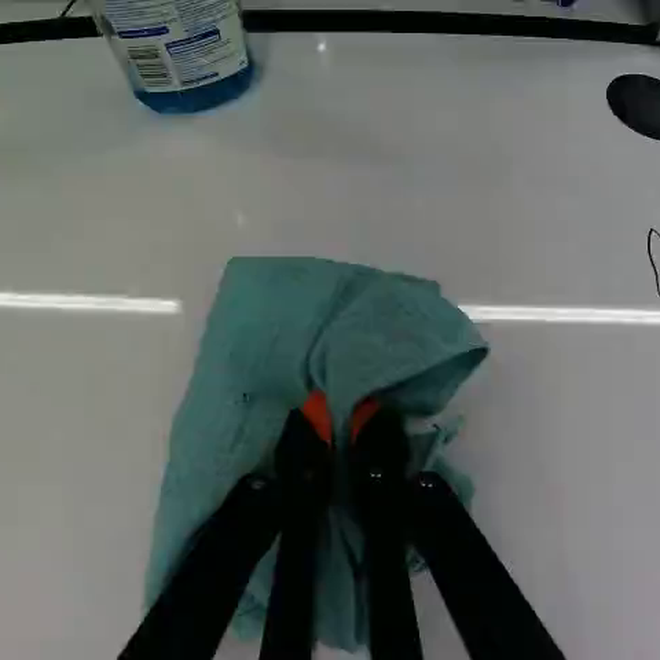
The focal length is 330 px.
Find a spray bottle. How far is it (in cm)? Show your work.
Pixel: (191, 52)
Endpoints: (116, 56), (250, 56)
Size in pixels = 250 − 116 = 134 px
Real size ≈ 10.6 cm
Distance from the camera = focal length × real size ÷ size in pixels = 330 × 10.6 ÷ 134 = 26.1 cm
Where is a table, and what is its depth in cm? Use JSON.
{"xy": [37, 454], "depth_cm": 20.9}
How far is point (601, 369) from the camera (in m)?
0.23
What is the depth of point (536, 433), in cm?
21.8
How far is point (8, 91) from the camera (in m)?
0.31
